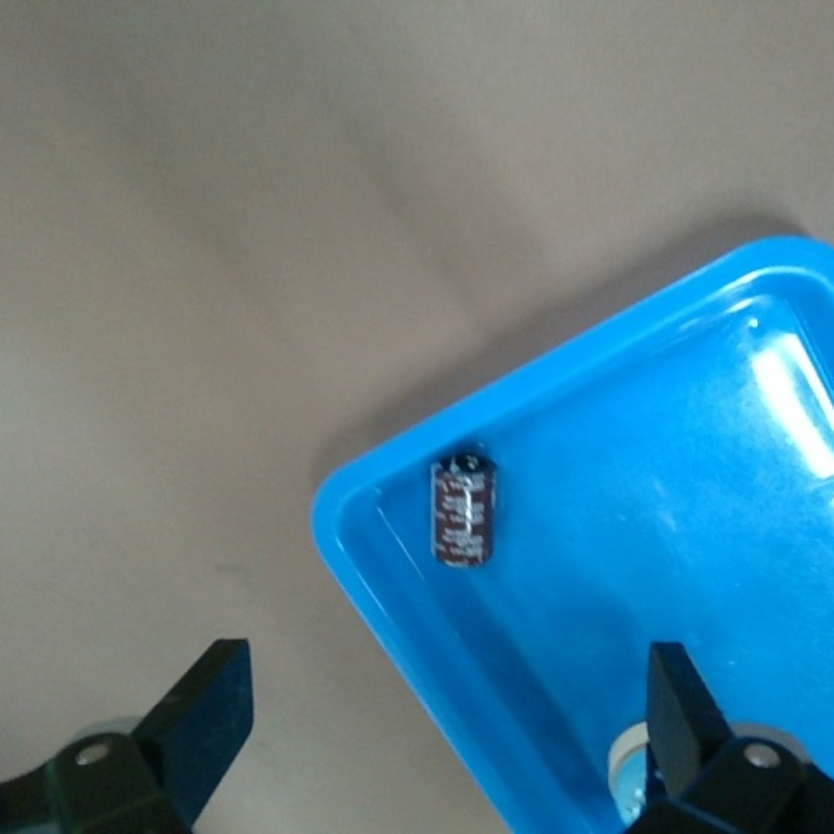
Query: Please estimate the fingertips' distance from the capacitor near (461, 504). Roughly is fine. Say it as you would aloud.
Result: one hundred forty-one millimetres
